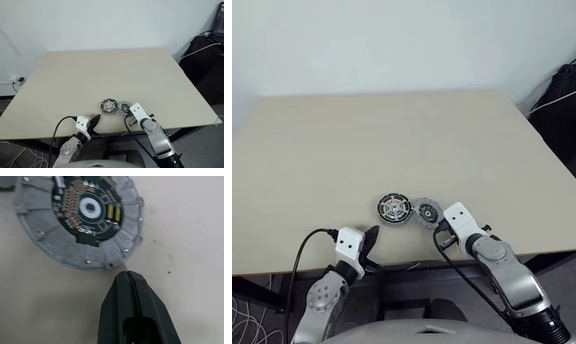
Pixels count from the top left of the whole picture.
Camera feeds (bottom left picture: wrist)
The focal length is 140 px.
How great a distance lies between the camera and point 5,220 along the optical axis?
0.265 feet

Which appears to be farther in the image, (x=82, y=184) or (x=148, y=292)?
(x=82, y=184)

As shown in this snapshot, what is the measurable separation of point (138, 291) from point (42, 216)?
6.9cm

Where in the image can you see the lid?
[87,251]

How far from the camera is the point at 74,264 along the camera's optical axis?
0.273 feet

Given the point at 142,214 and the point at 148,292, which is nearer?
the point at 148,292

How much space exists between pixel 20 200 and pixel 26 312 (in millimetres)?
62

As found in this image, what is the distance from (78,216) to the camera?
0.092 metres

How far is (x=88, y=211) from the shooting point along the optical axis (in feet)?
0.312

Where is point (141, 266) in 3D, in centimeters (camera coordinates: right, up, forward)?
(2.5, -0.5, 11.0)

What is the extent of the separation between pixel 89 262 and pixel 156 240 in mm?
67

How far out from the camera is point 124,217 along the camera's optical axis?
0.103 metres

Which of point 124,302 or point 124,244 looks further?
point 124,244

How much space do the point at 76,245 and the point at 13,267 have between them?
0.125 ft

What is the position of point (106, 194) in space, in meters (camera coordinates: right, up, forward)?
(-0.003, 0.048, 0.101)

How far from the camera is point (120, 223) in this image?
102mm

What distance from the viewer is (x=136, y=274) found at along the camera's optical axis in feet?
0.266

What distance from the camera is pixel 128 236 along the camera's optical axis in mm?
103
